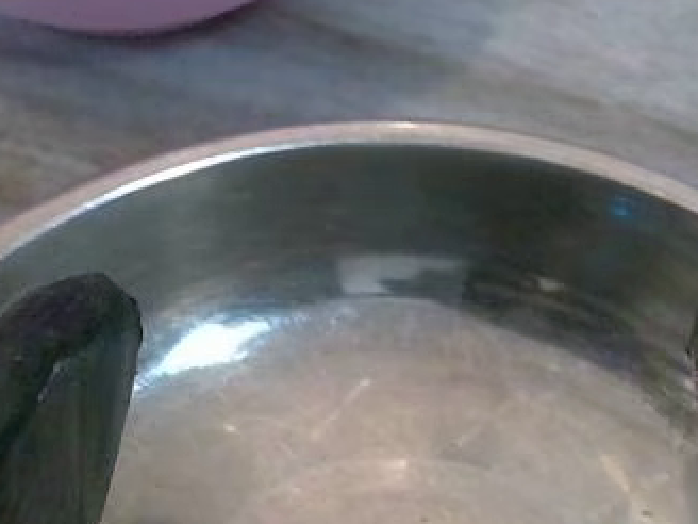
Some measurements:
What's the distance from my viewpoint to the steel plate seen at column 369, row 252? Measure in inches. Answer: Depth: 5.4 inches.
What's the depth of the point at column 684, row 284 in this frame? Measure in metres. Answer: The depth is 0.128 metres.
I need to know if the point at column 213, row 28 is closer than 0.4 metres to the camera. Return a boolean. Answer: True
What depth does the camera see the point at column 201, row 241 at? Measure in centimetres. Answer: Roughly 13.2 centimetres from the viewpoint.
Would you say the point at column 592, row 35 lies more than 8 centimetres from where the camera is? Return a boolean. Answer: True
